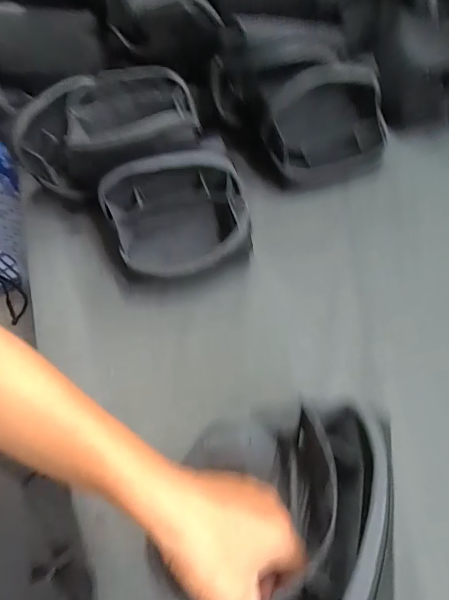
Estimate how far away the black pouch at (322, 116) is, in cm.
51.2
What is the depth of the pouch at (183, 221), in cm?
46.1
